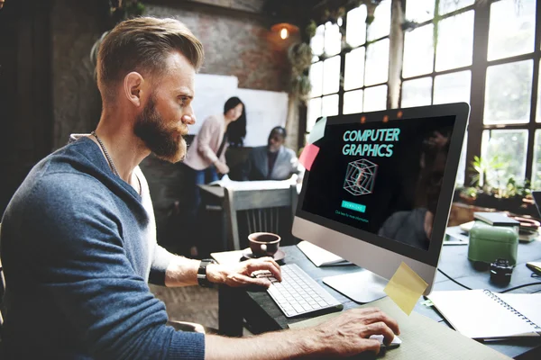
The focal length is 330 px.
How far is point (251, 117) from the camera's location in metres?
5.00

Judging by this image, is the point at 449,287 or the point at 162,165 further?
the point at 162,165

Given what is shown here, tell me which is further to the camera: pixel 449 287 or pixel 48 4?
pixel 48 4

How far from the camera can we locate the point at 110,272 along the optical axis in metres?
0.64

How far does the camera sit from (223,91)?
4.80m

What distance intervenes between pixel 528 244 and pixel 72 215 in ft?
5.86

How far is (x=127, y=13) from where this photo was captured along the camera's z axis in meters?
3.97

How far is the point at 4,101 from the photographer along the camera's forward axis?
12.2 feet

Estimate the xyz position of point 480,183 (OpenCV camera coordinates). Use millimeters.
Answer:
(1637, 25, 2600)

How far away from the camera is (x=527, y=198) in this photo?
92.0 inches

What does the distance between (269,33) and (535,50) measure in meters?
3.59

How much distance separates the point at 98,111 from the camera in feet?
13.6

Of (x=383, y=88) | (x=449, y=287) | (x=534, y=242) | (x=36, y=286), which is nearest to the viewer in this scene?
(x=36, y=286)

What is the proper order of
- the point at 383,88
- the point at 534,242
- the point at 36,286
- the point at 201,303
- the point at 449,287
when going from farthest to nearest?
1. the point at 383,88
2. the point at 201,303
3. the point at 534,242
4. the point at 449,287
5. the point at 36,286

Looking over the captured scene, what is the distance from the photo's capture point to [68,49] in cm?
395

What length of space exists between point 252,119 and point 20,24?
295 centimetres

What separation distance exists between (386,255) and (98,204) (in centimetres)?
72

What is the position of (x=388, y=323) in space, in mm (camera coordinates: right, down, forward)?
(256, 313, 725)

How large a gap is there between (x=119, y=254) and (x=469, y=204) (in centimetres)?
270

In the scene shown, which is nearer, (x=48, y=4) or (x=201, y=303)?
(x=201, y=303)

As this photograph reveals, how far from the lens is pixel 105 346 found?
1.97 feet

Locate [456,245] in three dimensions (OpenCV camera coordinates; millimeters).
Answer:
(817, 287, 1460)

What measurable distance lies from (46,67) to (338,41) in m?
3.59
